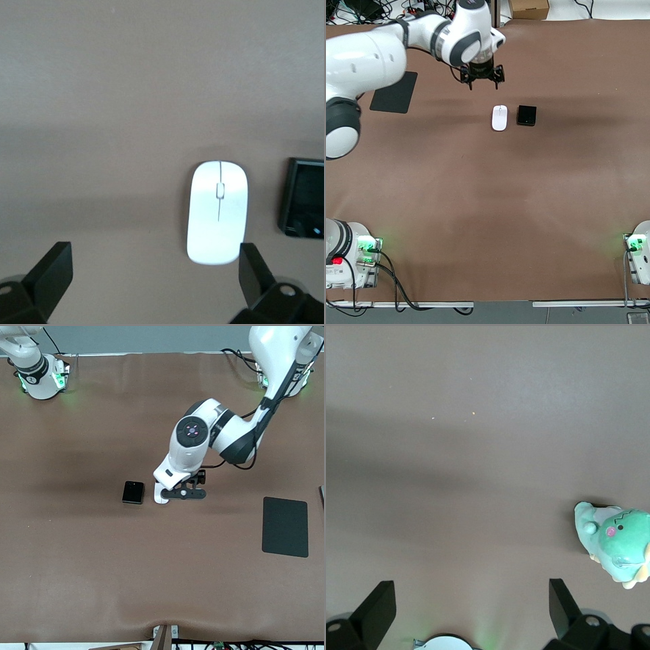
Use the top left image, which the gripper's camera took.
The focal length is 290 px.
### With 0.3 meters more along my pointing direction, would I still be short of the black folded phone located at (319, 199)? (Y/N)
N

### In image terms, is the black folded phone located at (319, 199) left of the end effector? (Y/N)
N

